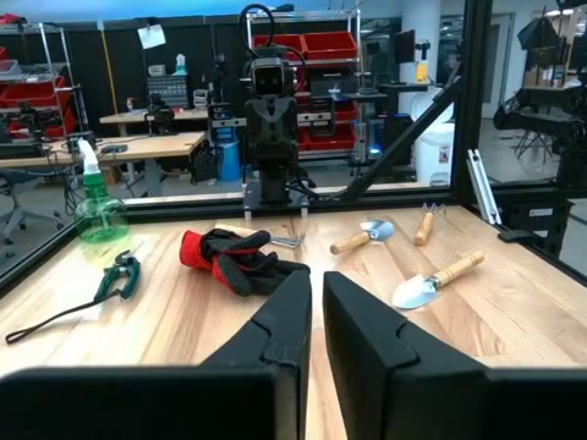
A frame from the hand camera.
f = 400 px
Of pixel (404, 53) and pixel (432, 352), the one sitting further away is pixel (404, 53).
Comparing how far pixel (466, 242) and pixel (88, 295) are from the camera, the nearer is pixel (88, 295).
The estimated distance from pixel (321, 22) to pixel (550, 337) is 4834 millimeters.
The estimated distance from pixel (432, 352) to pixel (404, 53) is 4043 millimeters.
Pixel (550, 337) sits 385 millimeters from the camera.
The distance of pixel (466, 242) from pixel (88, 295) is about 541 millimeters.
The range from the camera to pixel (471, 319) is 420 millimeters.
